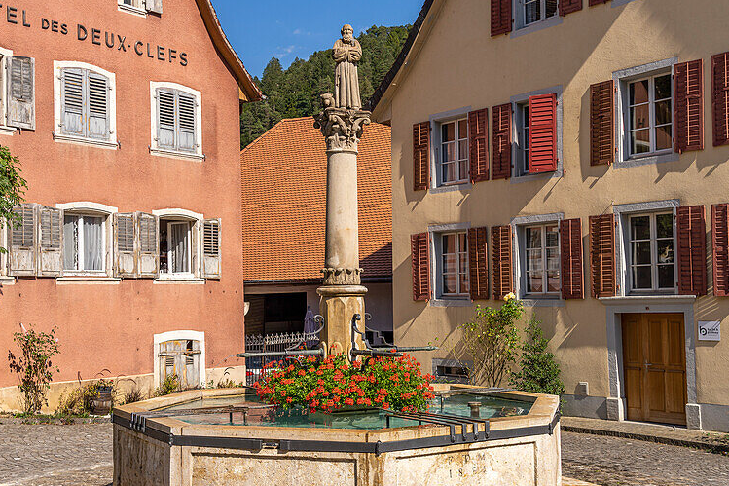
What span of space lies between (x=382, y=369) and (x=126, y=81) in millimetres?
13716

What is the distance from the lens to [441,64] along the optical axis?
19.9 metres

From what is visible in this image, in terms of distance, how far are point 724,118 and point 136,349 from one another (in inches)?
518

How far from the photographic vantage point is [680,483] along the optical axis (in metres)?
10.8

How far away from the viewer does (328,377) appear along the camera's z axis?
27.5ft

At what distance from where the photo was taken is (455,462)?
7.01 m

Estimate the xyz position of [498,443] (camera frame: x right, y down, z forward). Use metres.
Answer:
(1.13, 1.69, 7.26)

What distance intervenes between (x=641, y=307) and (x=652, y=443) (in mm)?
2575

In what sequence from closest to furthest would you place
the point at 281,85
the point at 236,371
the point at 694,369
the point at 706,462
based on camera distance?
1. the point at 706,462
2. the point at 694,369
3. the point at 236,371
4. the point at 281,85

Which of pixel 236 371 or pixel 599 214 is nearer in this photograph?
pixel 599 214

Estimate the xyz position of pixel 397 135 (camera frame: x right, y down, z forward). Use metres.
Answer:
(0.79, -2.57, 20.87)

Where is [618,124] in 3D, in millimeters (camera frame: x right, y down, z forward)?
(4786, -2234, 16451)

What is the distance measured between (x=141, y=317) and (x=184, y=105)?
541 cm

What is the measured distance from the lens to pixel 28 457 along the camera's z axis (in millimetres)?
12661

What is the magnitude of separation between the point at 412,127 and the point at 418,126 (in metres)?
0.30

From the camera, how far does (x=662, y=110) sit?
52.5 ft

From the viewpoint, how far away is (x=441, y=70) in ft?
65.1

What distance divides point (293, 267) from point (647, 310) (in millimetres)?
13115

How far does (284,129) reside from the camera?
1258 inches

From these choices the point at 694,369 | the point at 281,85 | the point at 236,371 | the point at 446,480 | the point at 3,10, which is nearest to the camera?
the point at 446,480

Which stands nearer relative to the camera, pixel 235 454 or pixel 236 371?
pixel 235 454

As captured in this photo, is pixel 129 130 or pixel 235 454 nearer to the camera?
pixel 235 454

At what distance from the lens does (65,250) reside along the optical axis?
61.2 feet
